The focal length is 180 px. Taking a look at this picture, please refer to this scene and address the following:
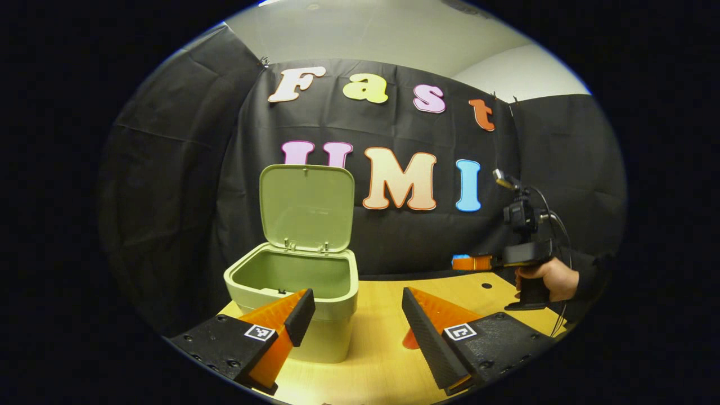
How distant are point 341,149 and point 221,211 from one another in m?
0.638

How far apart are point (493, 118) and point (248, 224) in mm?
1516

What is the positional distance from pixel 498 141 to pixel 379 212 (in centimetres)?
85.4

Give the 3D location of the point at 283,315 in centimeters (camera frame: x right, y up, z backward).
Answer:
(-5.0, -8.3, -8.8)

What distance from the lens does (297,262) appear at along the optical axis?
1.135ft

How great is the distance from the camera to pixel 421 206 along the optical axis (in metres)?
0.743

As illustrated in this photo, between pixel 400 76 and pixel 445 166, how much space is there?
0.620m

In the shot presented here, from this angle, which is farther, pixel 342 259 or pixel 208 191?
pixel 208 191

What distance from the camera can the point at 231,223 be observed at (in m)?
0.680

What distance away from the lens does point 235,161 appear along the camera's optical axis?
65.9cm

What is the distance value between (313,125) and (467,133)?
76.6 centimetres

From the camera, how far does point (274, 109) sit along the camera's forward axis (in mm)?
662

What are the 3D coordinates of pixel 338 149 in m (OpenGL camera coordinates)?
(-0.088, 0.260, -0.697)

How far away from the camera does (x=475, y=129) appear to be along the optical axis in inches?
28.76

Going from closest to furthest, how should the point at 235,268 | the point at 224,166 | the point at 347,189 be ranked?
the point at 235,268 → the point at 347,189 → the point at 224,166

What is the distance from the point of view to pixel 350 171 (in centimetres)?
71.2

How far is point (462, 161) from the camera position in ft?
2.409

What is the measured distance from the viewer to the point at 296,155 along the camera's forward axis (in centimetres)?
68.3

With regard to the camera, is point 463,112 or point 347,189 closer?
point 347,189

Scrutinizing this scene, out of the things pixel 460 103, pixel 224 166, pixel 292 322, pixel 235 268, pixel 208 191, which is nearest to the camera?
pixel 292 322

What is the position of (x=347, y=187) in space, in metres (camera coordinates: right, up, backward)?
(-0.022, 0.037, -0.321)

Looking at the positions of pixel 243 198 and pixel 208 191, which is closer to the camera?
pixel 208 191

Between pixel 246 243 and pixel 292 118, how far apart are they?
714mm
